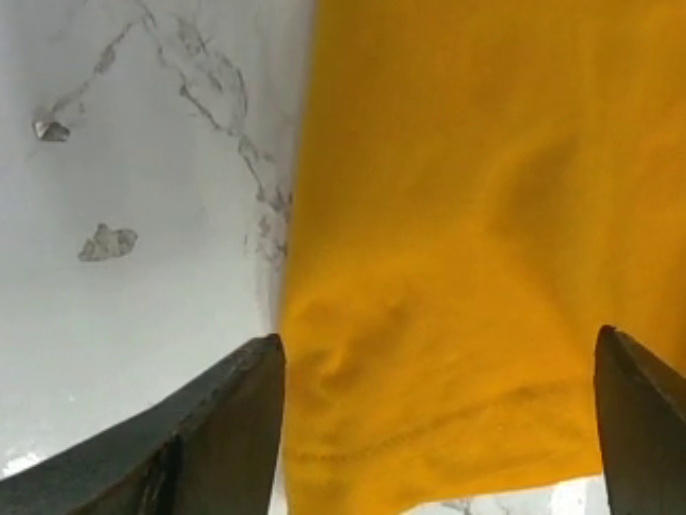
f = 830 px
(1) farther from camera: the point at (454, 378) or the point at (651, 13)?
Solution: the point at (454, 378)
(2) Between the point at (330, 248) and the point at (461, 452), how much farther out is the latter?
Solution: 32 millimeters
(3) The point at (72, 87) further away than the point at (353, 446)? Reply YES or NO.
Solution: NO
(4) Can you tell if the point at (214, 349) is more than 92 millimeters away from the camera? Reply YES or NO.
Solution: YES
(5) How far off is the point at (353, 446) from the point at (651, 13)?
Solution: 118 millimeters
